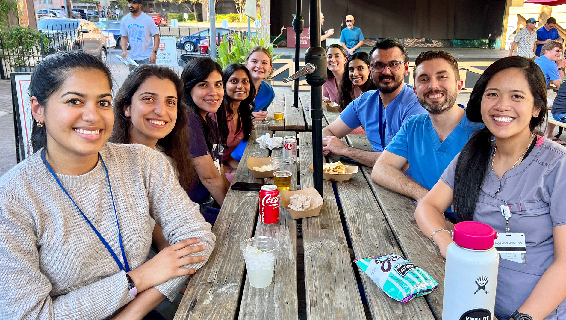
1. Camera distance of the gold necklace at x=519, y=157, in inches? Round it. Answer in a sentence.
The range from the camera to the gold necklace at x=519, y=157 is 49 in.
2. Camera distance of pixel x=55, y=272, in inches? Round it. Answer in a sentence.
The range from the camera to pixel x=55, y=272 is 43 in.
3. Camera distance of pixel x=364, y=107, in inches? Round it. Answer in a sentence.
The range from the camera to pixel x=364, y=107 is 94 in.
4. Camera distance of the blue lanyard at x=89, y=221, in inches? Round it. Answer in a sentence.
The range from the camera to the blue lanyard at x=89, y=221 is 45 in.
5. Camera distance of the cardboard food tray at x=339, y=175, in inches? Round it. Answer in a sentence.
The range from the camera to the cardboard food tray at x=339, y=175 is 68 in.
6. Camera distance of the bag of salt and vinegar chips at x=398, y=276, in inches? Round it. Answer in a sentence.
The range from the camera to the bag of salt and vinegar chips at x=398, y=276 is 42 in.
